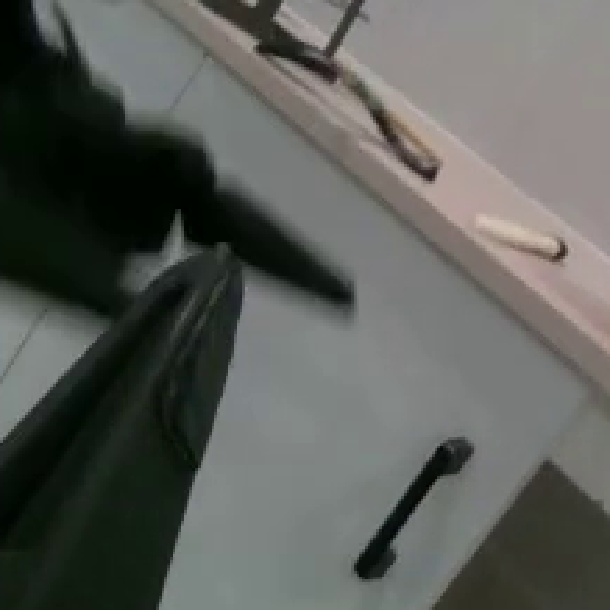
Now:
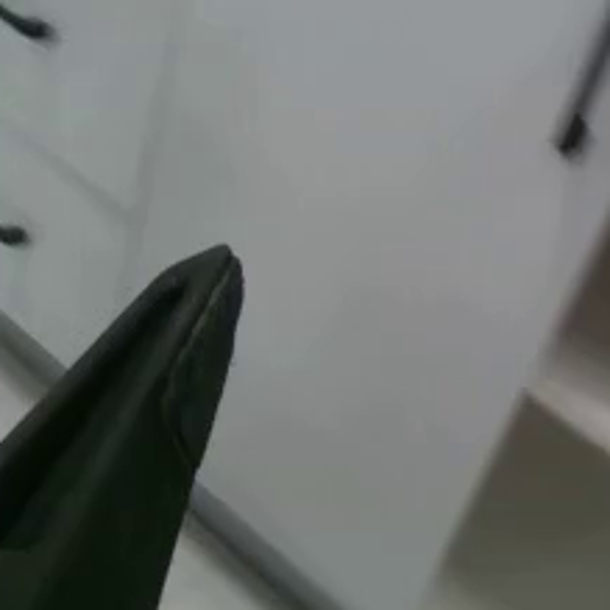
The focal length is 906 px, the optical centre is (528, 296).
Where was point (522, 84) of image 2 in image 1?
[343, 490]
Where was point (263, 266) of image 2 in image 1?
hidden
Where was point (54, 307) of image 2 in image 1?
out of view
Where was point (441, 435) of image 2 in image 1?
out of view
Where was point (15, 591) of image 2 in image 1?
on the gripper
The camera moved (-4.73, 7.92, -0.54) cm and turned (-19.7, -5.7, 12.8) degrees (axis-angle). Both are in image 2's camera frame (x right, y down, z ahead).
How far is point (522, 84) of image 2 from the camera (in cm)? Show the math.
Same point in image 1: (343, 490)
Lens distortion: small
Corrected for the turn = (343, 490) rotated by (19.7, 5.7, -12.8) degrees = (450, 202)
Disparity in y = 202 − 84 = 118 px
Pixels from centre = 202 − 296 = -94 px
Depth = (focal length × move down − pixels from centre × move ahead) / disparity = (906 × 7.92 − (-94) × (-0.54)) / 118 = (7175.52 − 50.76) / 118 = 7124.76 / 118 = 60.4 cm
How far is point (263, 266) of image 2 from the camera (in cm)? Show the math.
Same point in image 1: hidden, so can't triangulate
Depth ≈ 77.8 cm
